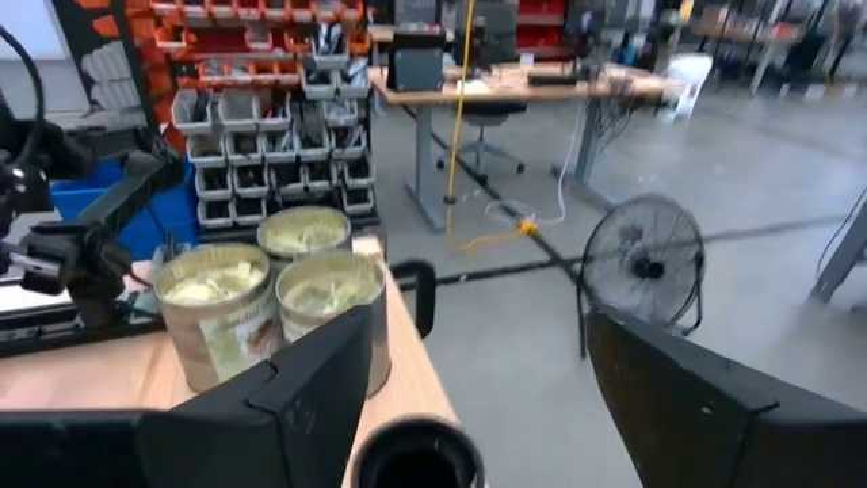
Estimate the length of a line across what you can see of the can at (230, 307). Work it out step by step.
Actual span ≈ 7.1 cm
Opposite edges: (168, 331), (271, 293)
Span in the image = √((271 − 168)² + (331 − 293)²) = 110 px
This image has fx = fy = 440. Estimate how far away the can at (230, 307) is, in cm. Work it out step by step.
Distance = focal length × actual span ÷ span in the image = 440 × 7.1 ÷ 110 = 28.4 cm
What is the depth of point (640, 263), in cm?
171.5
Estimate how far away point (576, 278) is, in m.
2.220
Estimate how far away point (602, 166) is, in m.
3.515
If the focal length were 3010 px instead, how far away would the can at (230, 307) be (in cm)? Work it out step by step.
Distance = focal length × actual span ÷ span in the image = 3010 × 7.1 ÷ 110 = 194.3 cm
